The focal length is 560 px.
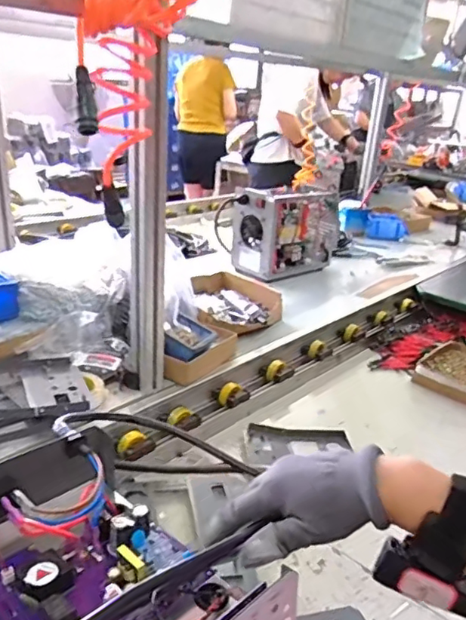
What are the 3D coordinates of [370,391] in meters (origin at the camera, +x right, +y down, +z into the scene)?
(0.287, 0.174, 1.157)

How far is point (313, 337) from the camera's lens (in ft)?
4.038

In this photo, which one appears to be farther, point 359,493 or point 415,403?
point 415,403

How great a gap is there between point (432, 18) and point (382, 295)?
1.291m

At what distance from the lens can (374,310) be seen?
4.778 ft

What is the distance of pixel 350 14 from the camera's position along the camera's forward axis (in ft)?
3.333

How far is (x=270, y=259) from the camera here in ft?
4.971

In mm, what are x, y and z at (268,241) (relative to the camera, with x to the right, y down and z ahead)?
(93, -172, 1484)

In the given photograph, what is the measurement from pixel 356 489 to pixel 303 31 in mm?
798

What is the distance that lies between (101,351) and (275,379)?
0.339 meters

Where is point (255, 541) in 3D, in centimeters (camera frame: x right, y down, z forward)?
(1.6, 16.2, 37.6)

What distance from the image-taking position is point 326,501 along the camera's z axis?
378mm

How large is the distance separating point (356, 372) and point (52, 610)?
98.2cm

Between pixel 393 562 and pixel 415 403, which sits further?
pixel 415 403

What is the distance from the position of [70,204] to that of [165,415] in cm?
138.9

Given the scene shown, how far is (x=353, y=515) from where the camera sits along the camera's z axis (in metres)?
0.371

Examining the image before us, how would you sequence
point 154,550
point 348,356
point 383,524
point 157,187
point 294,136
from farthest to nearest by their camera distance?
point 294,136, point 348,356, point 157,187, point 154,550, point 383,524

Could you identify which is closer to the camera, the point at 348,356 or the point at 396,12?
the point at 396,12

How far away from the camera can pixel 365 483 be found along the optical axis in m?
0.377

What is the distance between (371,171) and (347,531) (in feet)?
6.445

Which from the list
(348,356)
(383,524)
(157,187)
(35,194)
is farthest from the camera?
(35,194)

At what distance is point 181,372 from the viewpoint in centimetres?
96.4

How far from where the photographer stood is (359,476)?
1.247 feet
